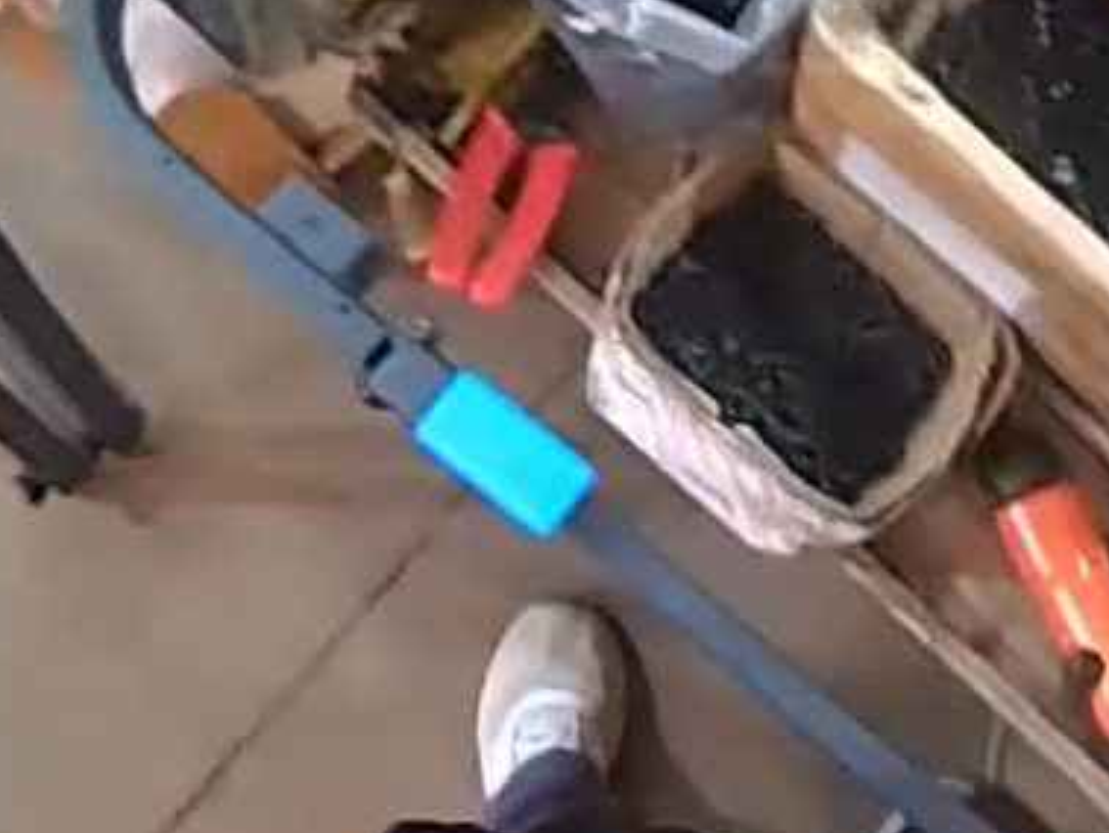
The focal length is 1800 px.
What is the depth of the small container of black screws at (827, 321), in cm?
80.8
